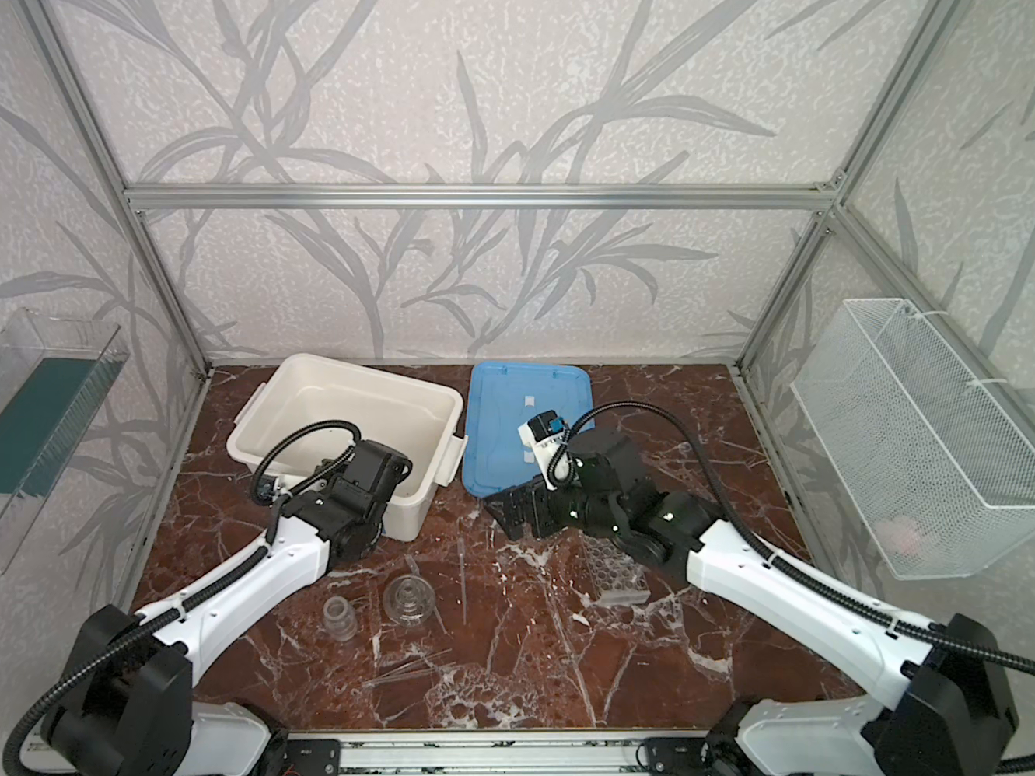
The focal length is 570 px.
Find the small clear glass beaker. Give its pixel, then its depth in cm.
(339, 617), 81.2 cm
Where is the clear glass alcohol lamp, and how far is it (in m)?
(409, 599), 0.847 m
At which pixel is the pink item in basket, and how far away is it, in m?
(903, 534), 0.739 m
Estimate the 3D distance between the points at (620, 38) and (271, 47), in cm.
49.5
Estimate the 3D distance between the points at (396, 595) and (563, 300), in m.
0.670
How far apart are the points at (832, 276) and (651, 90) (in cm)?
47.5
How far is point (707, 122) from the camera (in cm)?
89.8
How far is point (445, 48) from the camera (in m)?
0.819
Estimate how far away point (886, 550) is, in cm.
73.9
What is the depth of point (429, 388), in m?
0.968
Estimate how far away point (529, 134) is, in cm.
91.4
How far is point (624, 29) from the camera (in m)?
0.804
